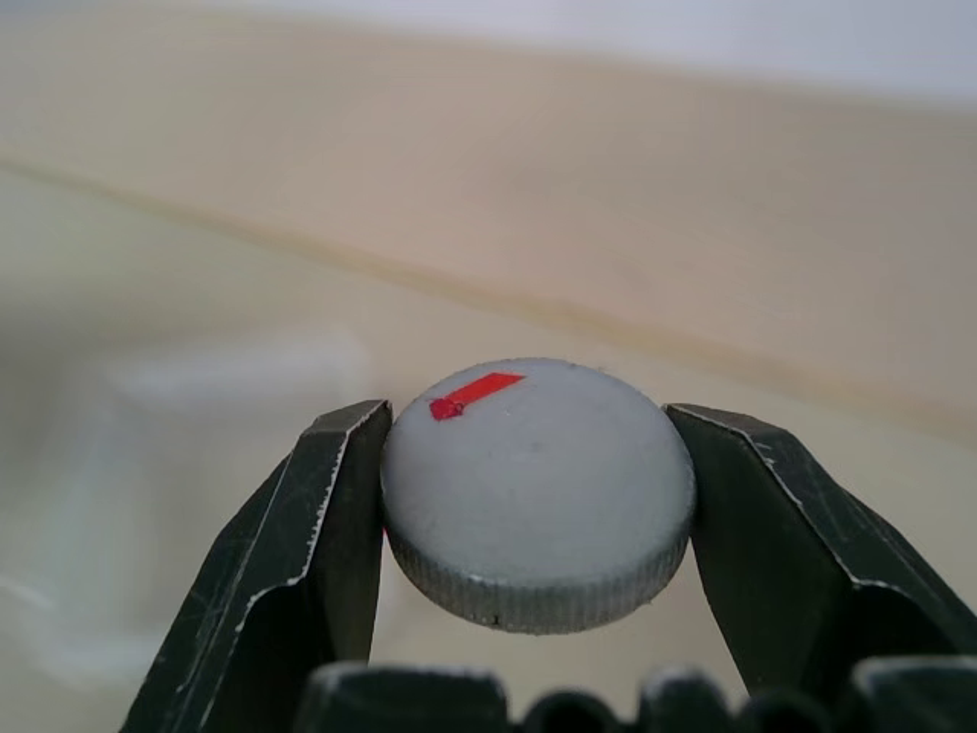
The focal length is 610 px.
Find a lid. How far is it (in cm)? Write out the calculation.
Location: (533, 487)
Endpoints: (383, 497), (695, 497)
Size in the image = 695 - 383 = 312 px
True size ≈ 4.4 cm
Distance from the camera = focal length · true size / size in the image = 610 · 4.4 / 312 = 8.6 cm
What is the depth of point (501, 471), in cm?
8.6
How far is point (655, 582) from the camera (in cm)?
7.7
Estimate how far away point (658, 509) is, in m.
0.081
